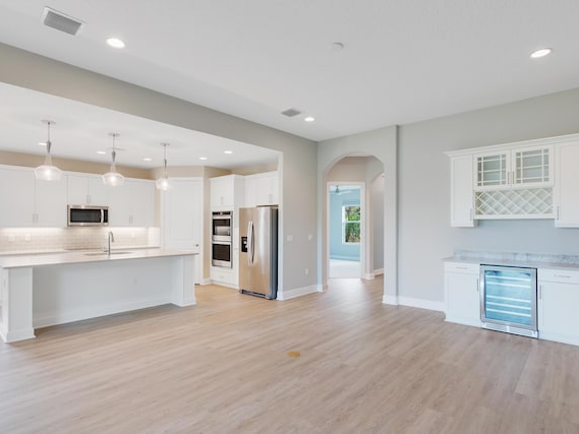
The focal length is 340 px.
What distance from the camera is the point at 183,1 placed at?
100 inches

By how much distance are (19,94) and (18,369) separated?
271 centimetres

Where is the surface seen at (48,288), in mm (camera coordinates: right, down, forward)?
(-3246, 958, 4492)

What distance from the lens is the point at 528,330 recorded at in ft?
13.7

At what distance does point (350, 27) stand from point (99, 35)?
2.21 m

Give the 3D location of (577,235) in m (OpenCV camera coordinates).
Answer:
(3.58, 0.23, 4.27)

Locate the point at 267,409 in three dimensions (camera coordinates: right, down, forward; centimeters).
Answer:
(-17, 146, 256)

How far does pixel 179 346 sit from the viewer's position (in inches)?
151

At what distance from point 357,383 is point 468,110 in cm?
425

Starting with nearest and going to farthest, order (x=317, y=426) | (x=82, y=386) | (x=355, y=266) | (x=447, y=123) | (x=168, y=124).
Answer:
(x=317, y=426), (x=82, y=386), (x=168, y=124), (x=447, y=123), (x=355, y=266)

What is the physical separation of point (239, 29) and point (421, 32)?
1589 mm

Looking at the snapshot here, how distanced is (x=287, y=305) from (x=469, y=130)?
3.98 m

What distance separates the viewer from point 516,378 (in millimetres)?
3081

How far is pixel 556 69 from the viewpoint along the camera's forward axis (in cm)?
376

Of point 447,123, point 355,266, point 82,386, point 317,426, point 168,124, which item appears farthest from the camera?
point 355,266

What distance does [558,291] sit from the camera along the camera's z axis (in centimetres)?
395

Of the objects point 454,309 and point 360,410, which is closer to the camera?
point 360,410

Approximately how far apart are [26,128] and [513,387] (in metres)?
6.61

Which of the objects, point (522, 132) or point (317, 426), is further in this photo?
point (522, 132)

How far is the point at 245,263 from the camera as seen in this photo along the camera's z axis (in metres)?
6.77

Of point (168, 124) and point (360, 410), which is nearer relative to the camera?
point (360, 410)

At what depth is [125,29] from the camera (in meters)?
2.89

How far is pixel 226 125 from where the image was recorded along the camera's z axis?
5.19 metres
